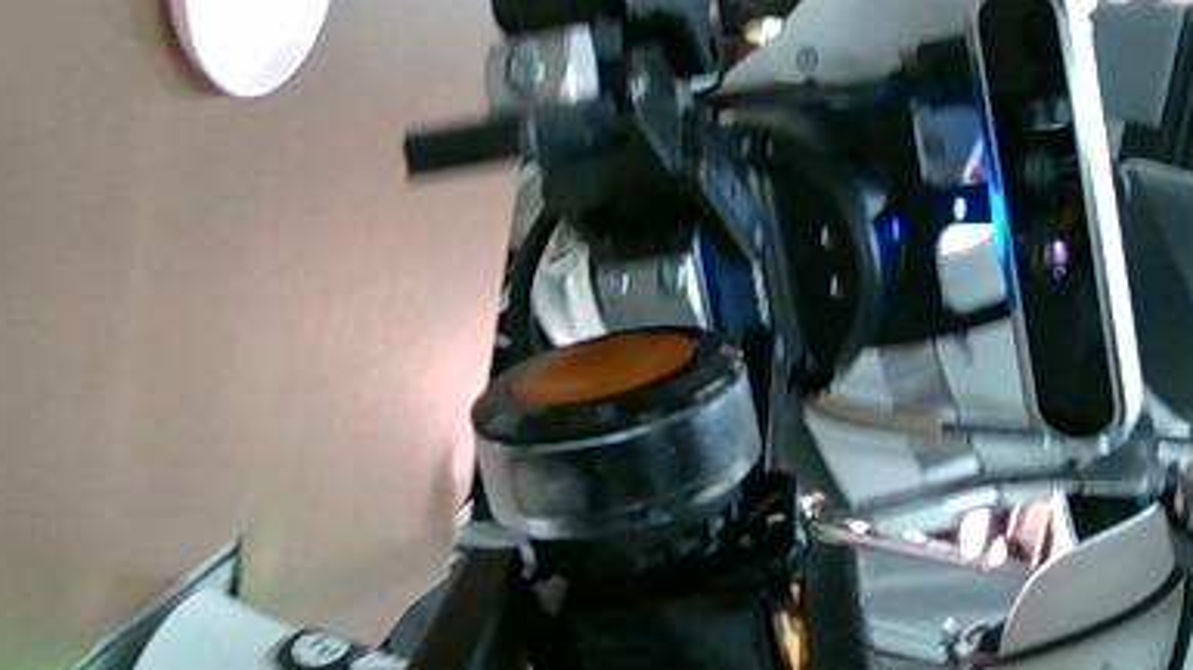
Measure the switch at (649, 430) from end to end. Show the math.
Actual size ≈ 3.7 cm
Edge pixels: (481, 478), (752, 401)
Apparent size = sqrt((752 - 481)^2 + (478 - 401)^2) = 282 px
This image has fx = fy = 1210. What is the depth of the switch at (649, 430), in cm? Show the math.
Distance from the camera = focal length * actual size / apparent size = 1210 * 3.7 / 282 = 15.9 cm
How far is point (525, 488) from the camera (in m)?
0.152
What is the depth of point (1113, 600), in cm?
55.8
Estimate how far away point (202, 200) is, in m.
0.831
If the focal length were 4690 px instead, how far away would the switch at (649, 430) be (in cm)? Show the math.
Distance from the camera = focal length * actual size / apparent size = 4690 * 3.7 / 282 = 61.5 cm
